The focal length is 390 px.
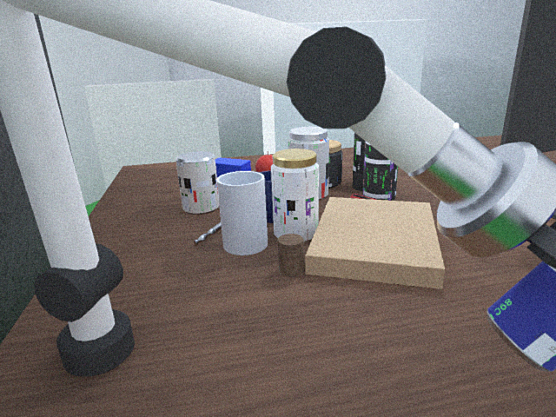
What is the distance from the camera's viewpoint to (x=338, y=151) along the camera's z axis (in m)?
0.86

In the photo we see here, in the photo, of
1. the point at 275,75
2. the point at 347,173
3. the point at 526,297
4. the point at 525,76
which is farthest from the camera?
the point at 347,173

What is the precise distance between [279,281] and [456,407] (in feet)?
0.85

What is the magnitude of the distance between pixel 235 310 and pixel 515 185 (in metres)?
0.35

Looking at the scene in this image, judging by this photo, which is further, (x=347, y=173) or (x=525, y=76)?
(x=347, y=173)

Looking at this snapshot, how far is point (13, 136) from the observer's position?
31.2 centimetres

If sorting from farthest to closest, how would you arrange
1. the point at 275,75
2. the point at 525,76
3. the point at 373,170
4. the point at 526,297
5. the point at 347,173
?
the point at 347,173 → the point at 373,170 → the point at 525,76 → the point at 526,297 → the point at 275,75

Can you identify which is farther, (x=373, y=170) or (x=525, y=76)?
(x=373, y=170)

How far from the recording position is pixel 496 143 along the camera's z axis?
1203 millimetres

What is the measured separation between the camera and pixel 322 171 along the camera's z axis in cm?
78.7

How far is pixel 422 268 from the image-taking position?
0.50 meters

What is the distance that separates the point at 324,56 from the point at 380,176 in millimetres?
577

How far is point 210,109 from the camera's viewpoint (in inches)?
110.18

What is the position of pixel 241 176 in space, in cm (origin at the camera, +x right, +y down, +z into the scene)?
(-5.9, -5.1, 63.1)

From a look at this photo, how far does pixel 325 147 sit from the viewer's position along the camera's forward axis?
2.539 ft

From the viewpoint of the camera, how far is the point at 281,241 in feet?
1.76

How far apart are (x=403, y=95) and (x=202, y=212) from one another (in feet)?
1.92

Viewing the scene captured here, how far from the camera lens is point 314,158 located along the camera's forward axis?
1.957 feet

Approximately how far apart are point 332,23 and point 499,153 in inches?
61.22

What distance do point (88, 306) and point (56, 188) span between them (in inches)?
4.37

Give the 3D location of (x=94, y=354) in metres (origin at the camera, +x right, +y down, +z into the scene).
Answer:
(-0.176, 0.139, 0.376)

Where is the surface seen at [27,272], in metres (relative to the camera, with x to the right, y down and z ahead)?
(-0.499, 0.127, 0.781)
